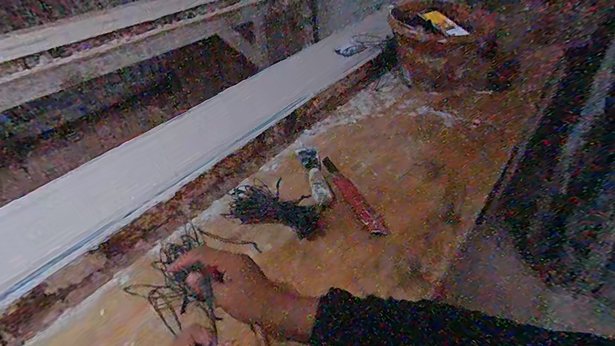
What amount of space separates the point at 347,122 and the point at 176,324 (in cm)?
54.2

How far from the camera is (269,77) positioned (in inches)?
27.83

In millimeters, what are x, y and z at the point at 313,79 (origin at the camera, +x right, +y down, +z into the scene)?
(13, -201, 707)

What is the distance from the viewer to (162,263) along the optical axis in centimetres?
47.9

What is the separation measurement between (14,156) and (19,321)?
0.949 metres

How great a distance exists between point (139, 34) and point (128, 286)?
1.037 metres

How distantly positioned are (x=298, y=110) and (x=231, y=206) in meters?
0.289

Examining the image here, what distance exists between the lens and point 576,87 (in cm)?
25.6

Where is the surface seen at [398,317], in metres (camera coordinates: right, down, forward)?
(0.106, 0.169, 0.386)

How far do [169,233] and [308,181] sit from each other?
24.8 centimetres

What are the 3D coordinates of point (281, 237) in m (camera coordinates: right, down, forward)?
(-0.041, 0.101, 0.516)

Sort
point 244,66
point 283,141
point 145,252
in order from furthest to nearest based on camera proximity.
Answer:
point 244,66 > point 283,141 > point 145,252

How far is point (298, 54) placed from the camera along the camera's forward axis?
69.1 cm

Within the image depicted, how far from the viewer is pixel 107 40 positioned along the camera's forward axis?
114.6 centimetres

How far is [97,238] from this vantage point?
462mm

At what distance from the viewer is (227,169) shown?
1.961 feet

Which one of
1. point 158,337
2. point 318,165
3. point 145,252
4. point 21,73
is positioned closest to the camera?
point 158,337

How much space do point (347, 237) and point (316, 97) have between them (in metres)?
0.386

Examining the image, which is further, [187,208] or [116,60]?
[116,60]

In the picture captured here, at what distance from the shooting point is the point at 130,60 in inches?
46.30

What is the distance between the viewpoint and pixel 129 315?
0.429 metres

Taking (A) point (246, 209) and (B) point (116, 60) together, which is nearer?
(A) point (246, 209)

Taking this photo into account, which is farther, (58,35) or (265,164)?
(58,35)
